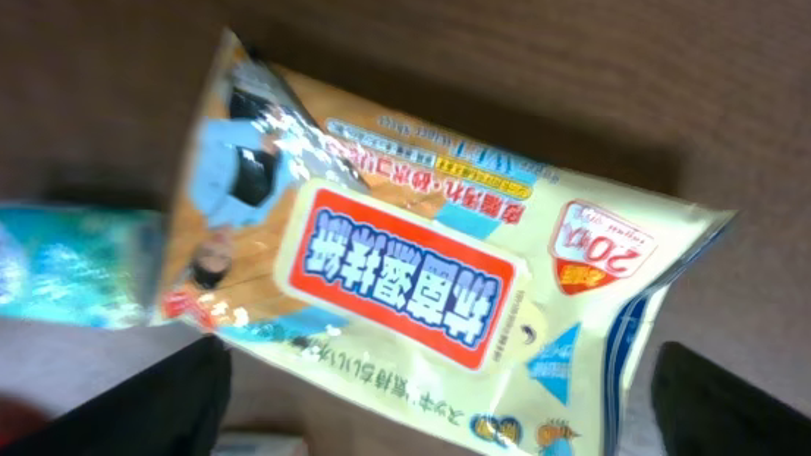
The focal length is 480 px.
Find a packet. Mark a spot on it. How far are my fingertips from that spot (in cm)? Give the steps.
Where the fingertips would meet: at (437, 365), depth ≈ 9.5 cm
Packet: at (434, 271), depth ≈ 18.3 cm
Ahead = object depth − fingertip depth = 18.3 − 9.5 = 8.8 cm
Right of the fingertips ≈ -0.1 cm
Down from the fingertips ≈ -0.4 cm
Straight-line distance = √(ahead² + right² + down²) = √(8.8² + (-0.1)² + (-0.4)²) = 8.8 cm
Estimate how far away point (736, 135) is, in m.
0.191
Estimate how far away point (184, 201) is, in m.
0.205
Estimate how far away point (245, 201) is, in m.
0.196
